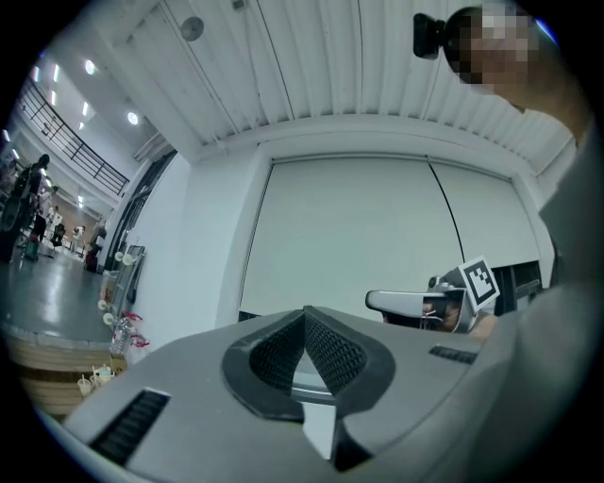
**Question:** So how far away from us is the surface at (201,213) in this picture in cm?
**Answer:** 110.4 cm

**Question:** So how far away from us is the surface at (386,303) in this picture in cm?
**Answer:** 16.1 cm

**Question:** So how far away from us is the surface at (394,320) in this picture in cm?
**Answer:** 16.3 cm

**Question:** So how far away from us is the surface at (174,221) in this picture in cm?
**Answer:** 118.9 cm

**Question:** So how far away from us is the surface at (251,244) in this picture in cm?
**Answer:** 110.4 cm

**Question:** So how far away from us is the surface at (172,250) in this picture in cm?
**Answer:** 103.6 cm

**Question:** Distance of the surface at (201,213) relative to the surface at (386,303) in cm?
**Answer:** 141.7 cm

